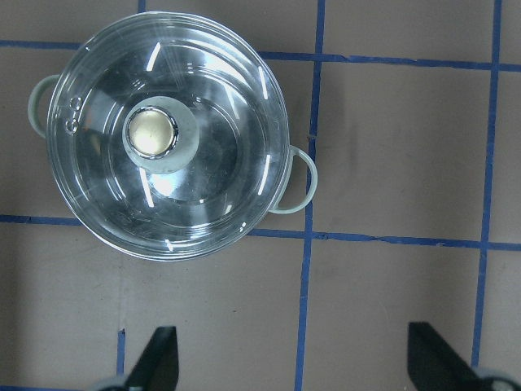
Estimate how much forward motion is left before the fingertips draw even with the lid. Give it in cm.
=> around 16.2 centimetres
wrist camera: gripper needs up or down to point at the lid?
=> up
You're trying to reach the lid. Move left or right?
=> left
